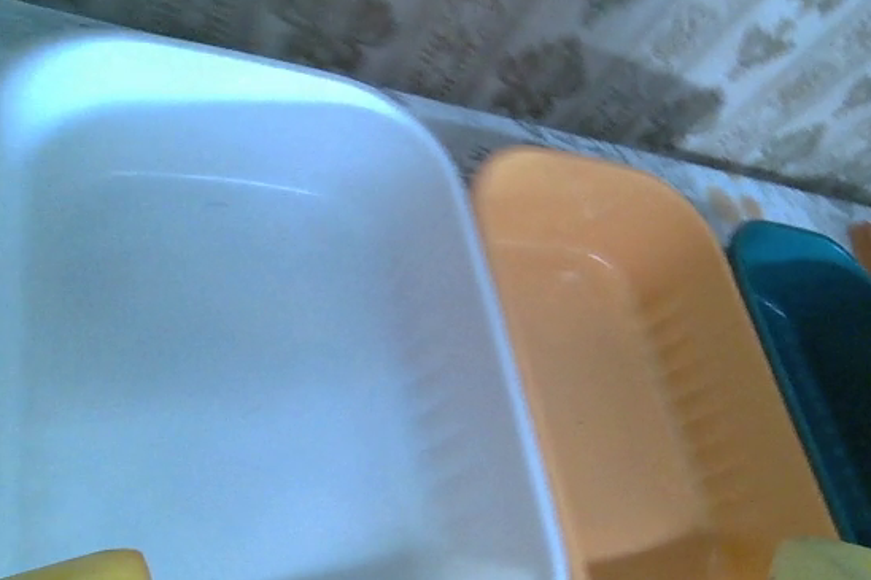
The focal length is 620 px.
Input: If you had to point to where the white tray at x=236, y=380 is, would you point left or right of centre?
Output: left
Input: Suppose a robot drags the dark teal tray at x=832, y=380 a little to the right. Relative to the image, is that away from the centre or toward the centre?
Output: away from the centre
